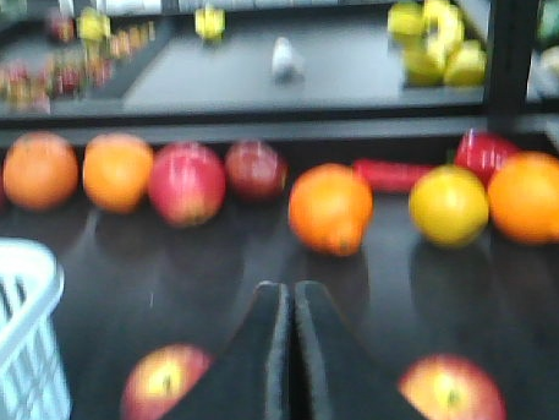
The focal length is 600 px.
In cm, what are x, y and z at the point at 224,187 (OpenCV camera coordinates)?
(-6.7, -2.7, 74.1)

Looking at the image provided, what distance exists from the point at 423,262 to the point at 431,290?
4.5 cm

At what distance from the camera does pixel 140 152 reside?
760 mm

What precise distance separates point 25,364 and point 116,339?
15.9 cm

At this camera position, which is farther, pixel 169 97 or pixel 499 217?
pixel 169 97

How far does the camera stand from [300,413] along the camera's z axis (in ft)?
0.321

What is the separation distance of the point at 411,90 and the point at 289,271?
0.561 metres

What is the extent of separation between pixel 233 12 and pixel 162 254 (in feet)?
3.142

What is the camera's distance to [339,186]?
2.076ft

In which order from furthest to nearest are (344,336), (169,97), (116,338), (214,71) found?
(214,71)
(169,97)
(116,338)
(344,336)

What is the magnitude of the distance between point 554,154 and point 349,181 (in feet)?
0.870

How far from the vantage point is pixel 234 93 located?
3.677ft

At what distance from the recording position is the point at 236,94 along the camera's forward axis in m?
1.114

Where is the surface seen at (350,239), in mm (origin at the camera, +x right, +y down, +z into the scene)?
(74, 31, 632)

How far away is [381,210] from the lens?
73.8 centimetres

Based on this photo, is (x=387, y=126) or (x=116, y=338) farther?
(x=387, y=126)

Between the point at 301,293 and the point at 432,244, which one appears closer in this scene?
the point at 301,293

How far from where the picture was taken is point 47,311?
1.354 feet

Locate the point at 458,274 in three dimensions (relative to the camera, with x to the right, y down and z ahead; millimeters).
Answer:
(183, 66, 622)

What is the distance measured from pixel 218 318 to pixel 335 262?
0.472ft

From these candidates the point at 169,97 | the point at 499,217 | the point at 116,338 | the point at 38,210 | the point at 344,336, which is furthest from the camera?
the point at 169,97

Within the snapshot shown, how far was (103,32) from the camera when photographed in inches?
57.68

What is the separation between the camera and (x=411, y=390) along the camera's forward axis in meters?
0.424
